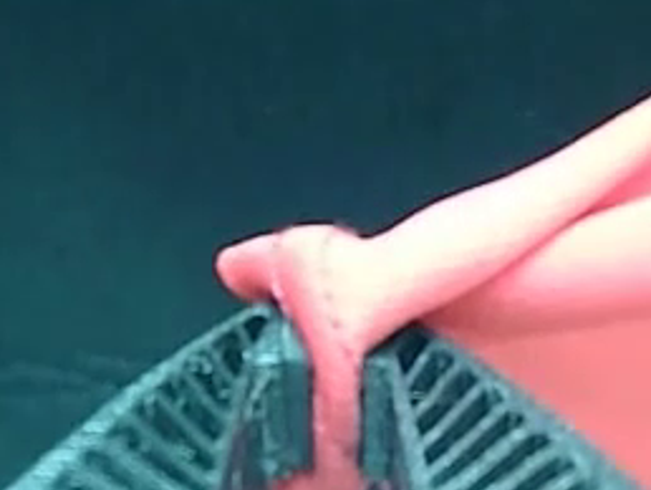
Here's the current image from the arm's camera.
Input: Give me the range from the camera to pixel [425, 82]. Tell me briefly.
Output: Measured from the camera, pixel [425, 82] is 29.2 cm away.
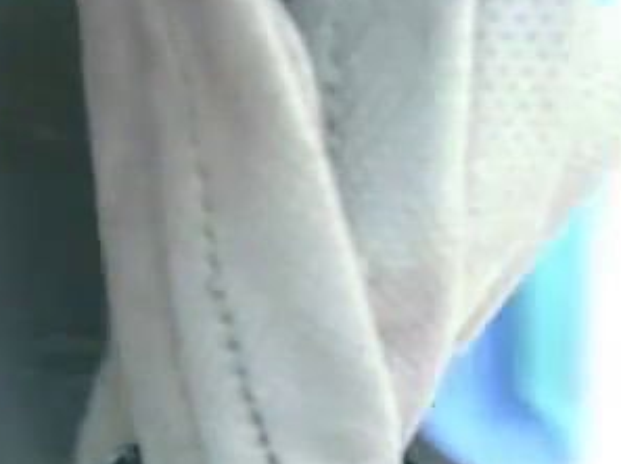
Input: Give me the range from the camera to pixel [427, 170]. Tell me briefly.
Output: Measured from the camera, pixel [427, 170] is 13.5 cm away.
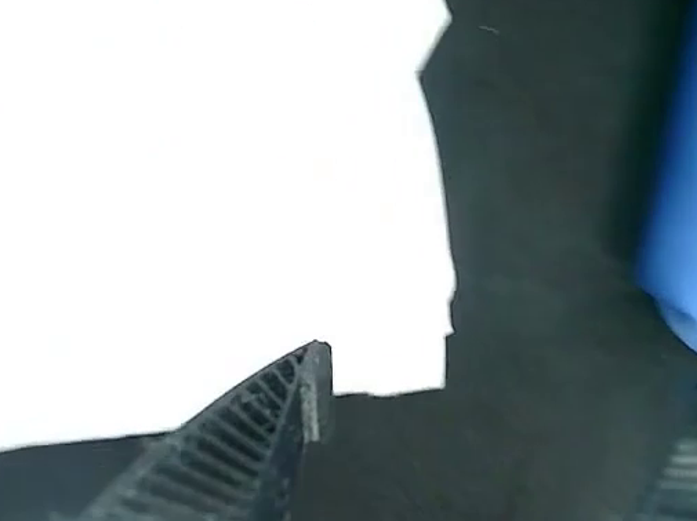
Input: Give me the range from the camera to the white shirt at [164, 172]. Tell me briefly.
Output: Measured from the camera, the white shirt at [164, 172] is 18.4 cm away.
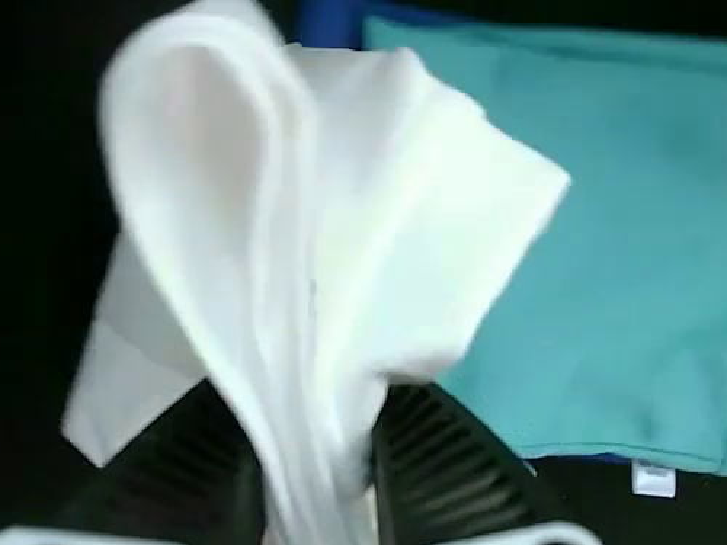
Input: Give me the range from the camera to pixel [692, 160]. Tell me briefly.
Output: Measured from the camera, pixel [692, 160] is 24.7 cm away.
